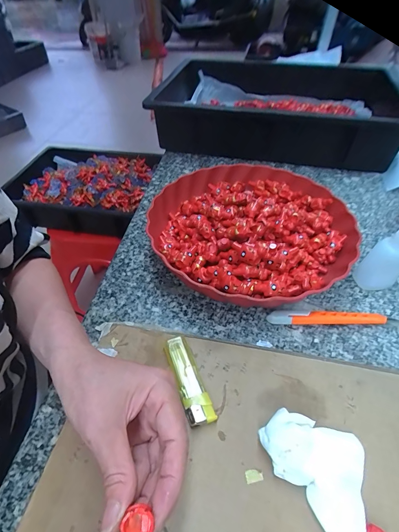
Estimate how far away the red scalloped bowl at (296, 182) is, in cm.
36.5
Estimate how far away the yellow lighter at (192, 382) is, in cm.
25.9
